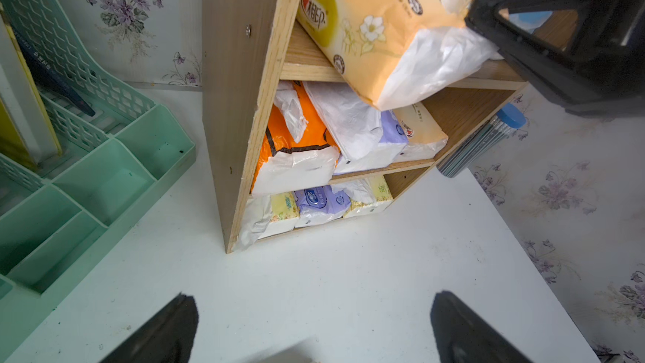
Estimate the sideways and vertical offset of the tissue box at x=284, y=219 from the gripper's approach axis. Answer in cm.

Go 4.7 cm left and 15.1 cm down.

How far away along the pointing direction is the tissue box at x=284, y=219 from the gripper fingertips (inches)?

9.3 in ahead.

